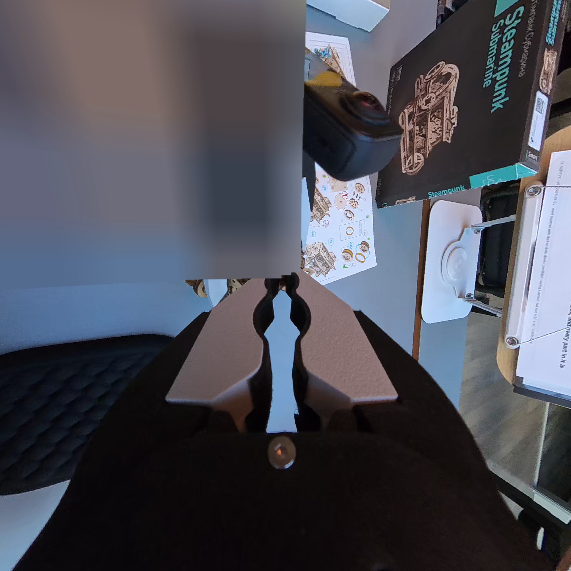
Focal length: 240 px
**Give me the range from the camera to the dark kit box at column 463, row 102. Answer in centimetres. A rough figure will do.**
25 cm.

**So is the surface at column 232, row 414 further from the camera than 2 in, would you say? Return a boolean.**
True

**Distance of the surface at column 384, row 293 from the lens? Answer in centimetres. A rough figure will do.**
40 cm.

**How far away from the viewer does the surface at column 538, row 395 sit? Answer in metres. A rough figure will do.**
0.31 m.

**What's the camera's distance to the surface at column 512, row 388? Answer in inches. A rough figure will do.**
98 in.

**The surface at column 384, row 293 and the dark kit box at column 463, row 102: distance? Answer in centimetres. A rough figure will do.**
26 cm.

